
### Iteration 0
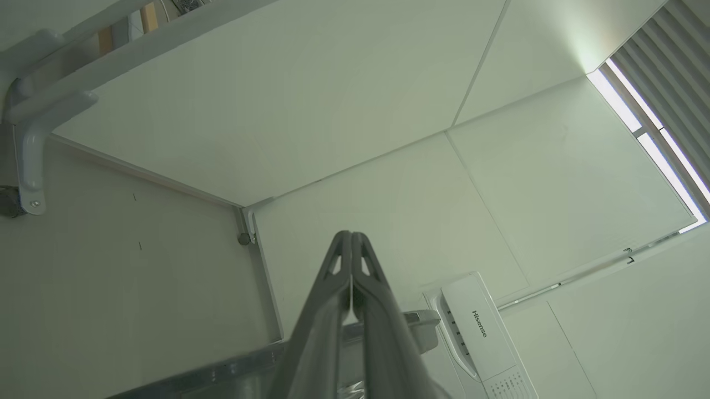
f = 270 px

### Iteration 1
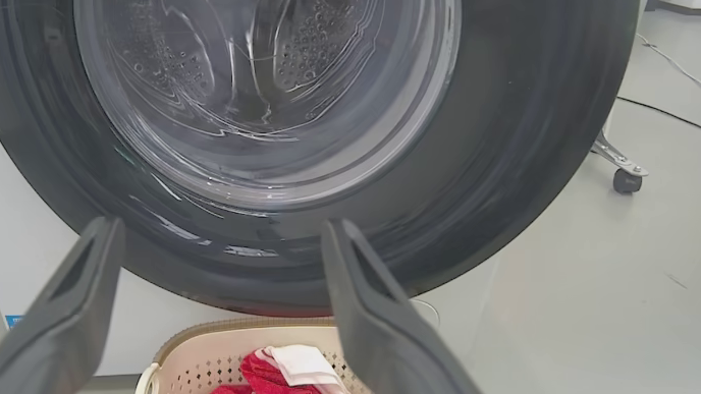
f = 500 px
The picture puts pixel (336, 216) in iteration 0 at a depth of 33 in.
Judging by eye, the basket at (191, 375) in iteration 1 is 21 in from the camera.
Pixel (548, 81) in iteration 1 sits 14 in from the camera.
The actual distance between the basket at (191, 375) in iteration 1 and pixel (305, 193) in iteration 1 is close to 9 in.
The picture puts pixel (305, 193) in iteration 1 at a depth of 18 in.
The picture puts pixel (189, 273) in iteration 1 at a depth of 17 in.
